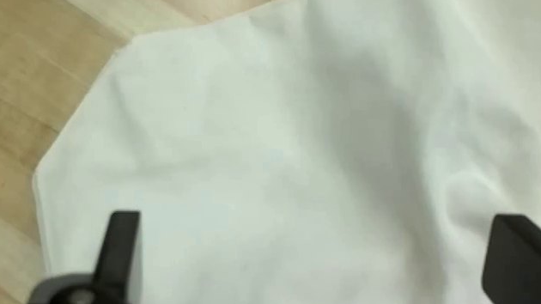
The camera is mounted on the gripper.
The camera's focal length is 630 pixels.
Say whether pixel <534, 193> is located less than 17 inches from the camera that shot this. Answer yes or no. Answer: yes
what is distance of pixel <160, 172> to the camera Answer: 11.4 inches
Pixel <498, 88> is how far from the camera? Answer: 10.4 inches
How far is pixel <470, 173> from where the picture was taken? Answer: 10.5 inches
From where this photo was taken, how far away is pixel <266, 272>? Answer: 10.8 inches
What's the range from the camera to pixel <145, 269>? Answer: 10.9 inches
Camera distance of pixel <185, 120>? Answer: 11.6 inches
